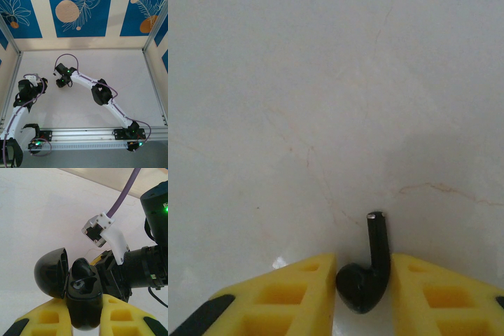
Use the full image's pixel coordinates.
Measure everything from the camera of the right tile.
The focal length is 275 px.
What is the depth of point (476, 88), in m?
0.087
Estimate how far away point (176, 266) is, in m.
0.113
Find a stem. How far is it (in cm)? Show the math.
Pixel: (378, 242)
Opposite edges: (376, 211), (381, 272)
Size in pixels = √((381 − 376)² + (272 − 211)²) = 61 px
Physical size ≈ 2.0 cm
Depth = focal length × physical size / size in pixels = 275 × 2.0 / 61 = 9.0 cm
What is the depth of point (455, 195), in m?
0.089
